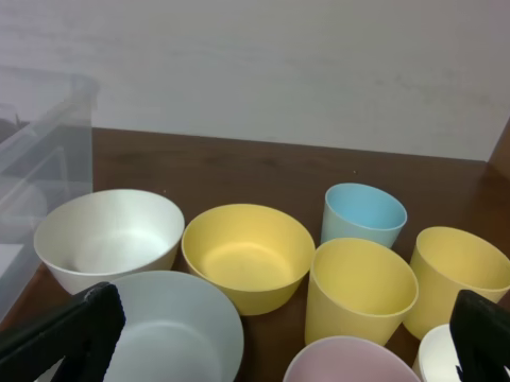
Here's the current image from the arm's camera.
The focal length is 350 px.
The along-axis distance from the fingertips to the yellow cup at (363,288) works out to 15cm.
The yellow bowl at (248,245) is located 28cm from the end effector's fingertips.
The left/right displacement of the container at (16,109) relative to the tool tip is 28cm to the left.
The lateral offset of the blue cup at (366,213) from the gripper fingertips is 8cm to the right.
Projected onto the approach axis, the distance from the fingertips to the container at (16,109) comes to 28cm.
Laterally, the yellow cup at (363,288) lies away from the gripper tips by 7cm to the right.
